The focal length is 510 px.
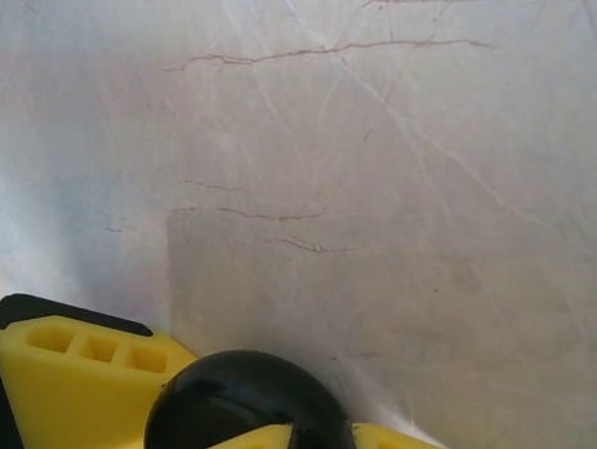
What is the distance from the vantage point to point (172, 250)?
133 millimetres

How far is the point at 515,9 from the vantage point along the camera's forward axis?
6.8cm

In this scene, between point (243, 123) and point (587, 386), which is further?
point (243, 123)

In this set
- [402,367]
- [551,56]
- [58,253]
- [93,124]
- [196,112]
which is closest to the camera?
[551,56]

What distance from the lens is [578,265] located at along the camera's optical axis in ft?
0.230

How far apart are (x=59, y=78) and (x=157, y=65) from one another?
1.84 inches

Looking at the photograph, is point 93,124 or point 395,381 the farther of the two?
point 93,124

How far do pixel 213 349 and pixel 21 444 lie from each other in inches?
1.99

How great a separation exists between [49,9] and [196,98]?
0.205 ft

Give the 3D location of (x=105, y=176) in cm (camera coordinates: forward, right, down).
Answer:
(14.6, -5.5, -1.3)

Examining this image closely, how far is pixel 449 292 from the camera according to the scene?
0.084m

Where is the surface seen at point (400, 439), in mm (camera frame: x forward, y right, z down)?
(78, 16, 34)

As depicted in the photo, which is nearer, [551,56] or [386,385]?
[551,56]

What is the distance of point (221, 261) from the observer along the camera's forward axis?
0.398ft

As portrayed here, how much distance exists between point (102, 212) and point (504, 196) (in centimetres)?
11.7

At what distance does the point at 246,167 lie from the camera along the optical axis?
4.26 inches

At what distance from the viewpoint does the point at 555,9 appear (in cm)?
6.5

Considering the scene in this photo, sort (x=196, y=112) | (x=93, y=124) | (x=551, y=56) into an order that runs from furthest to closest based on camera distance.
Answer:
(x=93, y=124) → (x=196, y=112) → (x=551, y=56)

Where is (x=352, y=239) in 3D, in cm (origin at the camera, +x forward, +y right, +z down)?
(9.5, 1.0, 0.3)

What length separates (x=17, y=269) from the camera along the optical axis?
0.208 m

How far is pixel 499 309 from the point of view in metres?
0.079

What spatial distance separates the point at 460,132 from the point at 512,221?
1.5 cm

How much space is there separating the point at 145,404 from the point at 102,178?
0.065 m
